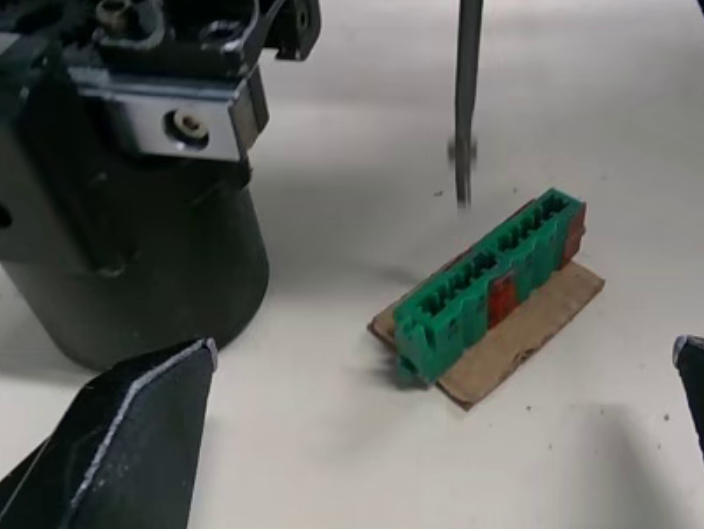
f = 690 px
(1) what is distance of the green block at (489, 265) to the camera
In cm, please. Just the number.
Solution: 12.7
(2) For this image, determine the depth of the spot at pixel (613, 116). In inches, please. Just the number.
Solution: 6.9
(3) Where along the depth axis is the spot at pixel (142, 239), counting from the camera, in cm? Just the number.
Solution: 10.7
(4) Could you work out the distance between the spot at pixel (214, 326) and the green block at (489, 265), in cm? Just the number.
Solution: 5.2
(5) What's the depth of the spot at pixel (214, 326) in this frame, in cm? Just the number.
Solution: 13.0
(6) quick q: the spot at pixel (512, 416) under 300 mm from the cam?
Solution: Yes.
